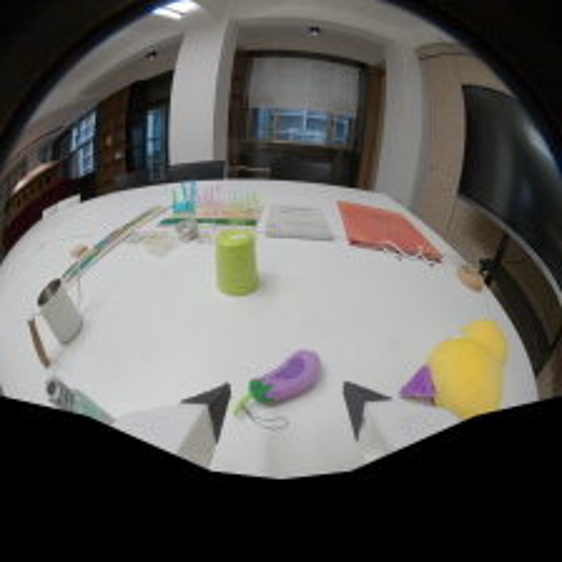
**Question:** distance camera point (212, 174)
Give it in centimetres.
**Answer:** Roughly 137.7 centimetres

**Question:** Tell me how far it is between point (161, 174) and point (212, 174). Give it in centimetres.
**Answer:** Roughly 431.2 centimetres

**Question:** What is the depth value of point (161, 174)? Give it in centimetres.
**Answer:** Roughly 435.6 centimetres

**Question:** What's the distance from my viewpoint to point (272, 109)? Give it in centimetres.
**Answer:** Roughly 338.4 centimetres

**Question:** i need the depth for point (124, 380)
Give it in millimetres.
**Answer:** Roughly 202 millimetres

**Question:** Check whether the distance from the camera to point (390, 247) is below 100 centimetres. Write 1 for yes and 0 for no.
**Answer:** 1

